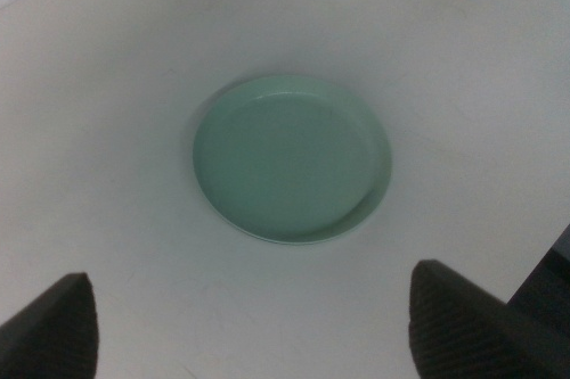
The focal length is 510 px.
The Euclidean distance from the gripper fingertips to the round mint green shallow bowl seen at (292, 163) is 15.1 inches.
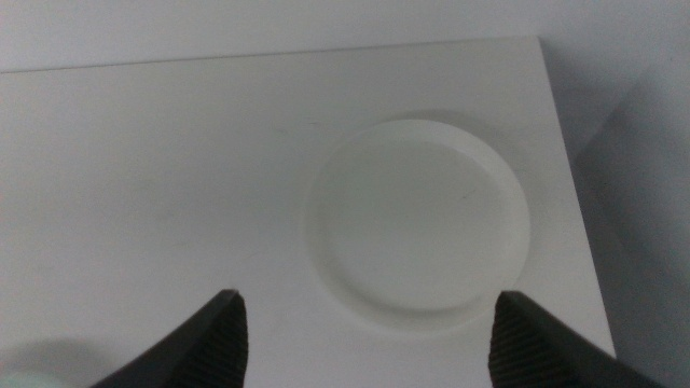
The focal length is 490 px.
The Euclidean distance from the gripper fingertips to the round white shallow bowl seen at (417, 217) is 11.7 inches.
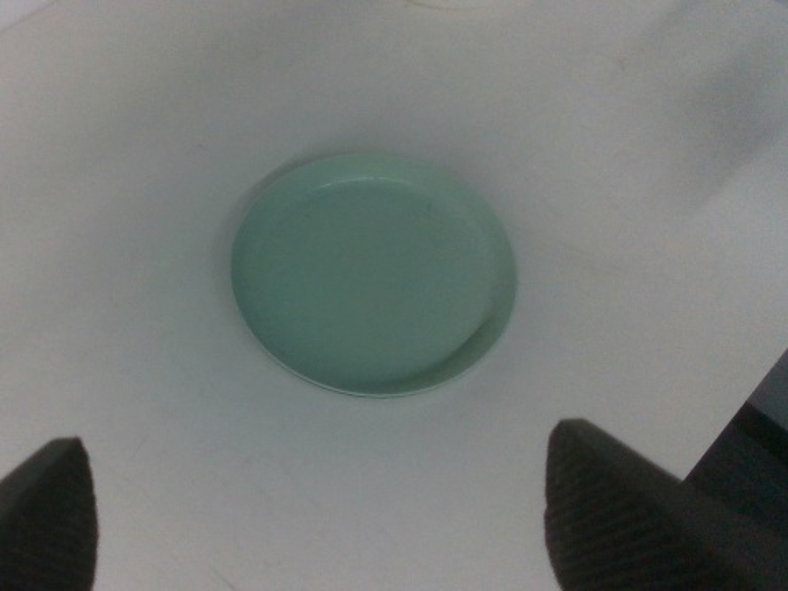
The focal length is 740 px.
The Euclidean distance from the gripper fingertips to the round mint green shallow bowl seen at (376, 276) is 15.1 inches.
